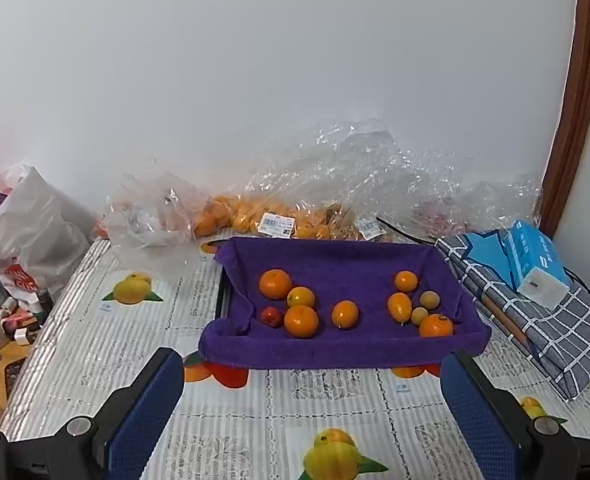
Of the point at [86, 32] and the point at [432, 154], the one farther from the camera is the point at [432, 154].
Of the point at [121, 395] and the point at [296, 155], the one farther from the camera is the point at [296, 155].
Of the point at [538, 188] and the point at [349, 19], the one farther from the camera is the point at [538, 188].
Straight-line distance, the point at [432, 154] to the point at [349, 19]: 311 mm.
From the lens, the point at [44, 87] is about 523 mm away.
The distance from the point at [121, 395] to the point at [296, 155] is 591 mm.
